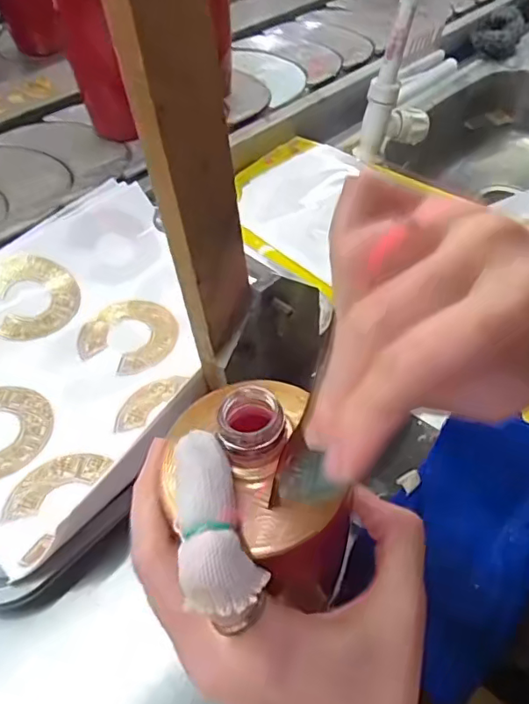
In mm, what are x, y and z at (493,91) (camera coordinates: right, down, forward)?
(380, -432, 842)

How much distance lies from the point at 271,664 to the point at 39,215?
51.0 centimetres

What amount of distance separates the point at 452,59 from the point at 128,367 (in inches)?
28.42

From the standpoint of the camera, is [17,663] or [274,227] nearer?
[17,663]

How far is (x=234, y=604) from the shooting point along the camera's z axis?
180 millimetres

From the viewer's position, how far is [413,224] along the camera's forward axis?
17.1 centimetres

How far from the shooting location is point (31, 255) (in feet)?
1.71

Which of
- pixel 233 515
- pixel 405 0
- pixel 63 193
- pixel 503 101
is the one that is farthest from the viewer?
pixel 503 101

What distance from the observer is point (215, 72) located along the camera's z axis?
0.24 m

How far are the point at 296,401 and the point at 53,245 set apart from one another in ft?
1.28

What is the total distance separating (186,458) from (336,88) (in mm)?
658

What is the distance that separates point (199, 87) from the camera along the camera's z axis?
0.24 metres

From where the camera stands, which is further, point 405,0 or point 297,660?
point 405,0

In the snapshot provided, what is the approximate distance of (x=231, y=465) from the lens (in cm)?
20.2

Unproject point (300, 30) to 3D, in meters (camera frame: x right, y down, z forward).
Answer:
(0.060, -0.519, 0.845)

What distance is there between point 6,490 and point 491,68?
904 millimetres

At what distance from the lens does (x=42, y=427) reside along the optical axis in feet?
1.43

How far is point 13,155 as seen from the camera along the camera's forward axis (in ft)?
2.13

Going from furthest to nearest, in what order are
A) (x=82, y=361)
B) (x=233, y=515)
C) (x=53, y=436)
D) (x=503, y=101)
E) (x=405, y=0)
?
(x=503, y=101) > (x=405, y=0) > (x=82, y=361) > (x=53, y=436) > (x=233, y=515)

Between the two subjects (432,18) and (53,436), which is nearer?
(53,436)

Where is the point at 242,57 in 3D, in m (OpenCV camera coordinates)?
(-0.031, -0.442, 0.794)

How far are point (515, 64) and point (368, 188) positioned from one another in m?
0.87

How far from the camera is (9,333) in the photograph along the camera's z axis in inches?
19.28
